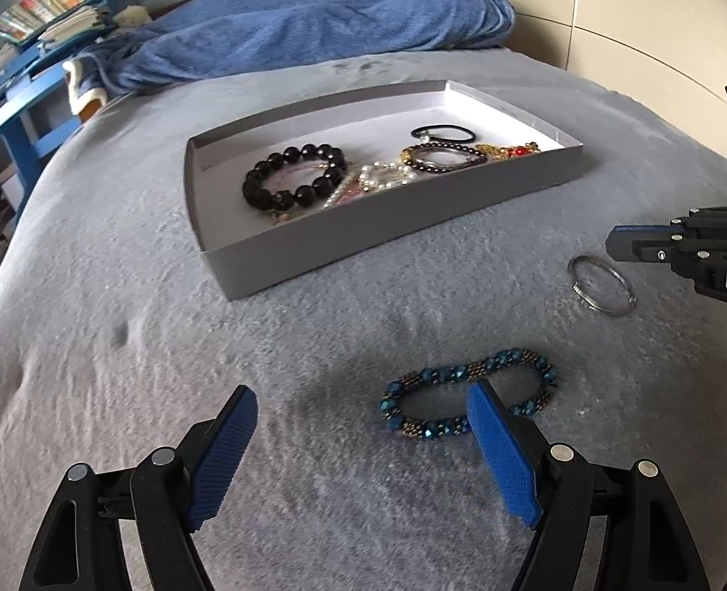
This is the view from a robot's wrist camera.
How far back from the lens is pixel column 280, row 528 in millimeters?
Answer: About 94 mm from the camera.
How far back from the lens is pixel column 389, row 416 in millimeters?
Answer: About 121 mm from the camera.
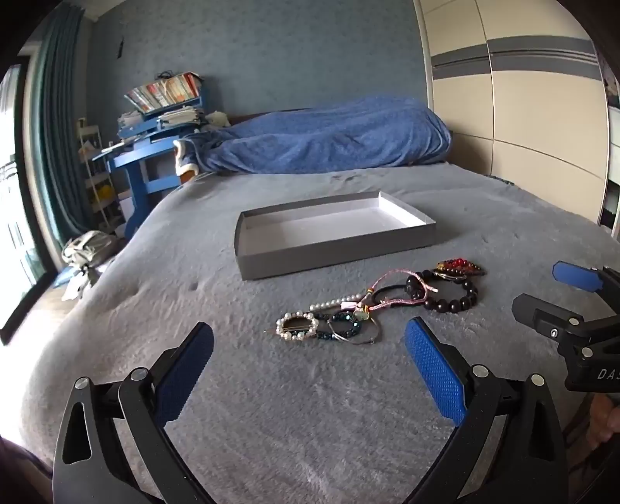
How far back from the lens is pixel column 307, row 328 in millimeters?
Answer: About 215 mm from the camera.
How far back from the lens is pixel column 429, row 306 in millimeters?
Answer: About 220 mm from the camera.
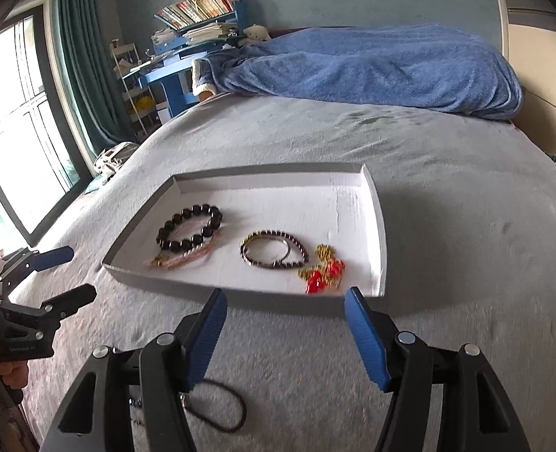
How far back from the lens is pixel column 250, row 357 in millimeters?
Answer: About 163 mm from the camera.
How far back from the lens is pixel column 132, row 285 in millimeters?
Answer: About 226 mm from the camera.
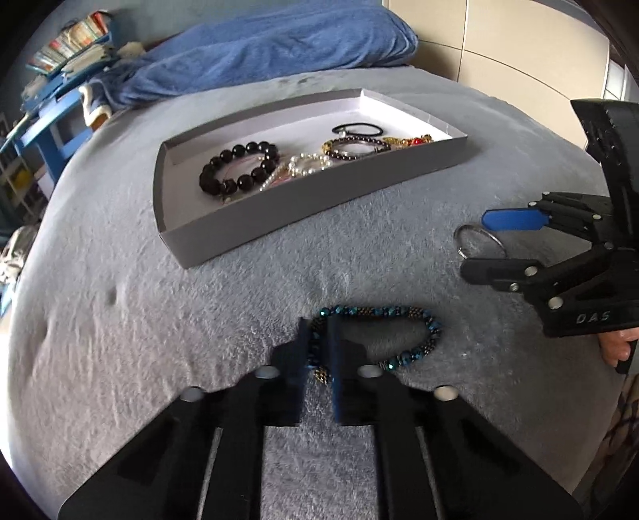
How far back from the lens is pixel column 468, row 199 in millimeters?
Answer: About 188 mm from the camera.
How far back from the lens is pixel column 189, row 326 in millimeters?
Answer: About 125 mm from the camera.
